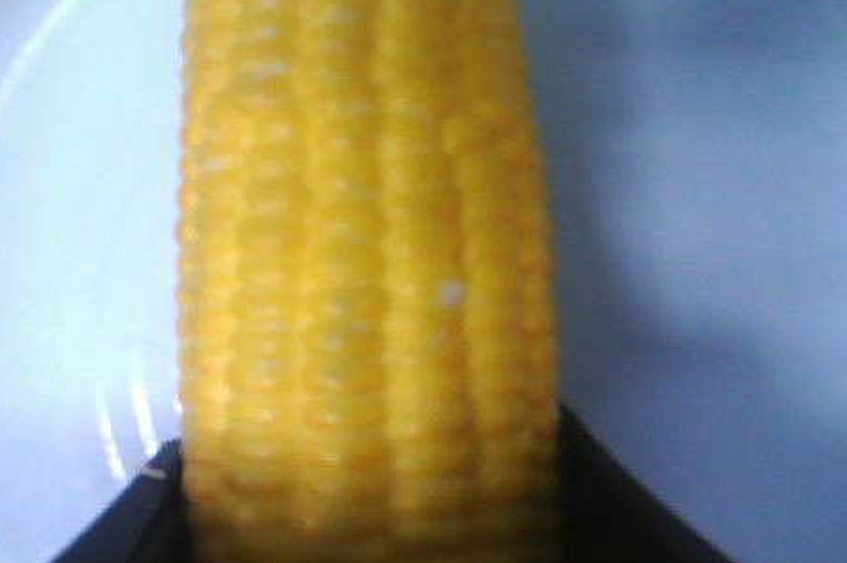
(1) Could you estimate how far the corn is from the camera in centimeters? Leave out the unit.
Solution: 9.3
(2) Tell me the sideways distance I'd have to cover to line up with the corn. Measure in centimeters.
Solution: left: 0.2
